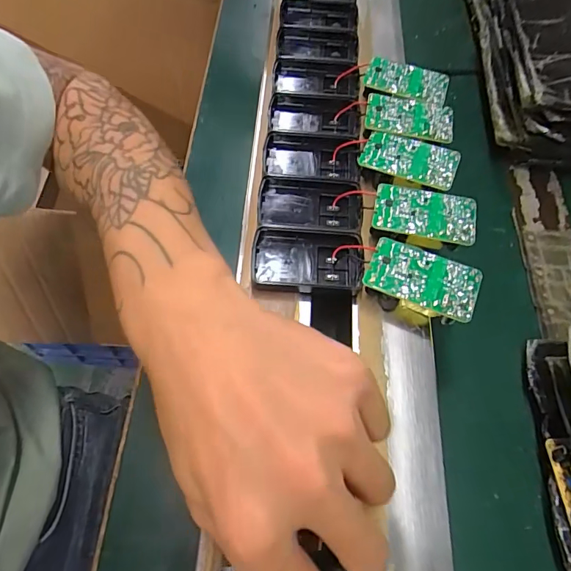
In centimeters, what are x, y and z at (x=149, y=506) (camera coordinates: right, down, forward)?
(-14.2, 23.0, 45.1)

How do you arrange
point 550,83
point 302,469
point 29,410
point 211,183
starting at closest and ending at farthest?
point 302,469 → point 550,83 → point 29,410 → point 211,183

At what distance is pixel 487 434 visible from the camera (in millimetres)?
290

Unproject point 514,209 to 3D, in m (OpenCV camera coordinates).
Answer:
(0.199, -0.066, 0.377)

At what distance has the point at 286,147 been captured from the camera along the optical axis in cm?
32.4

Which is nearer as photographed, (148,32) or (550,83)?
(550,83)

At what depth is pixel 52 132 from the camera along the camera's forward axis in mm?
256

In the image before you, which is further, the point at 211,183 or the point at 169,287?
the point at 211,183

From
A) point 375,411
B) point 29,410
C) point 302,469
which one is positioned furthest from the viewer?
point 29,410

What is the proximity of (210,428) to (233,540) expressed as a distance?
0.117ft

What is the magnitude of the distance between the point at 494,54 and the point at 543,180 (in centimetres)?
13.6

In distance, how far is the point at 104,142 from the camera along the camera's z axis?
24.8 centimetres

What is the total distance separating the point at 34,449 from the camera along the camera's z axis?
0.353 metres

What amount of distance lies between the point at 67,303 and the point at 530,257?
452 millimetres

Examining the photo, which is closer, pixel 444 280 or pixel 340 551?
pixel 340 551

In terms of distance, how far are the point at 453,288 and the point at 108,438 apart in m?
0.354

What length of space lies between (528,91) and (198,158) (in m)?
0.339

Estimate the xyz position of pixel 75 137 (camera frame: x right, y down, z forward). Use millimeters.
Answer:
(-123, -86, 253)

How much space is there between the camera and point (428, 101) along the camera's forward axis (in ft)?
1.072

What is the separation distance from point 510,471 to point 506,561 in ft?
0.172

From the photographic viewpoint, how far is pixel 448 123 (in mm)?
316

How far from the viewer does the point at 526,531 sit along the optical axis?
0.265 m

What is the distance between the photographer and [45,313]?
19.01 inches
